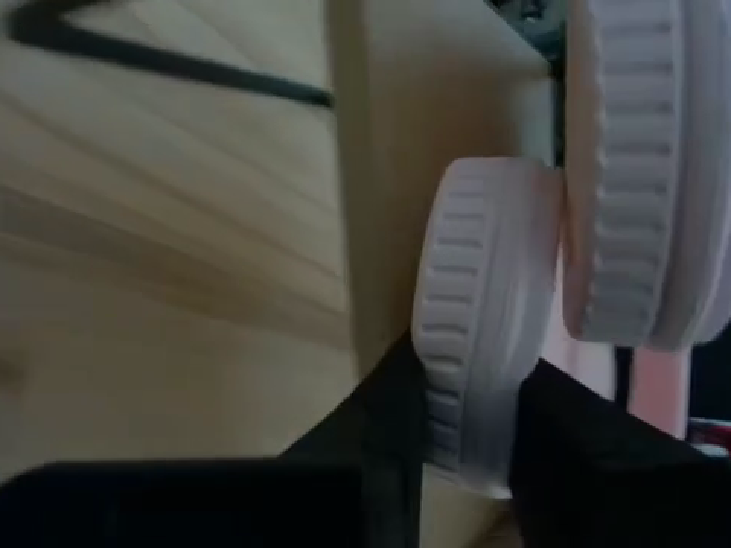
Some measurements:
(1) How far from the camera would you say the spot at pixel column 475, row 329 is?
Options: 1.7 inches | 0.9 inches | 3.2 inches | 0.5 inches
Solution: 3.2 inches
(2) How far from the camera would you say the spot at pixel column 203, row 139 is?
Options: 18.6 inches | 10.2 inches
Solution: 10.2 inches
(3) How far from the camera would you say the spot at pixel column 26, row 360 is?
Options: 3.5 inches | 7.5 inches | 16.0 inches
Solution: 7.5 inches
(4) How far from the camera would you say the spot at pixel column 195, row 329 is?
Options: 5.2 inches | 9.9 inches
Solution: 9.9 inches
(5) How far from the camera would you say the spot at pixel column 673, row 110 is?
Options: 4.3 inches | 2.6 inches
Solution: 2.6 inches
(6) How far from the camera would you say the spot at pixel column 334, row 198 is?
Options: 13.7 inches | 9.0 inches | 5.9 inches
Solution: 13.7 inches
